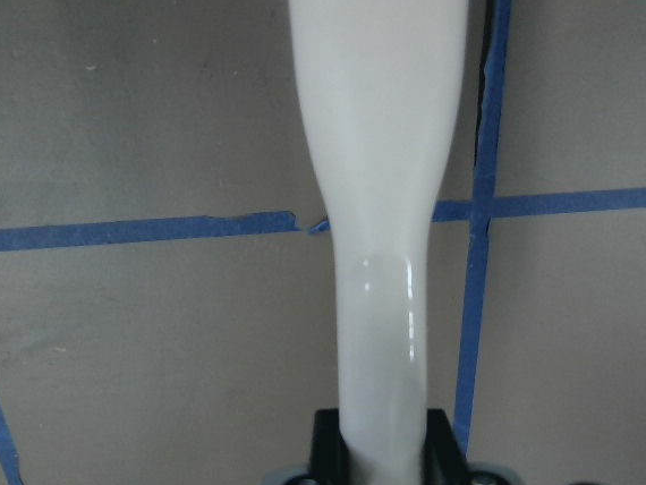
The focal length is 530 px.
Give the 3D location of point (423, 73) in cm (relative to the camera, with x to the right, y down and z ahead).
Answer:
(2.4, -4.0, 12.4)

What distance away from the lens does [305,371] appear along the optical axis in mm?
263

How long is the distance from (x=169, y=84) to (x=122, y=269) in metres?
0.083

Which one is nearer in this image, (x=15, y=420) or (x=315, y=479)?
(x=315, y=479)

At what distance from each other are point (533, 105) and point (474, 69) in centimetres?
3.1

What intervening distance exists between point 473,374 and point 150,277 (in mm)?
168

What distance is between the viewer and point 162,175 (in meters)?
0.218

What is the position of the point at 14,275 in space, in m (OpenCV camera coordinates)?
(-0.134, 0.015, 0.231)

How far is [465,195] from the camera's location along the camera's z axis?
230mm

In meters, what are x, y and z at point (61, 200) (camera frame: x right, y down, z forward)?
(-0.107, -0.017, 0.219)

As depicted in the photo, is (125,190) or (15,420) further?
(15,420)

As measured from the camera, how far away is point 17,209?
22.0cm

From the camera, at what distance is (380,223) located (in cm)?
13.0

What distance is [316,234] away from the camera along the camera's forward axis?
0.766ft

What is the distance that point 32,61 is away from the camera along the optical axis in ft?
0.649

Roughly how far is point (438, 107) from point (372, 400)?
76mm

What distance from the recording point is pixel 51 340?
0.804ft

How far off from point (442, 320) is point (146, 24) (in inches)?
7.13

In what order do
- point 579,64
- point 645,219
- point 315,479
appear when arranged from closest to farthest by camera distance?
1. point 315,479
2. point 579,64
3. point 645,219

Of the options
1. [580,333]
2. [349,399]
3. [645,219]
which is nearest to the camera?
[349,399]

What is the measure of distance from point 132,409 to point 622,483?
29.4 centimetres

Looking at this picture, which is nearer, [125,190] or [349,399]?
[349,399]

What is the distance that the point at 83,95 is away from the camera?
0.204 meters
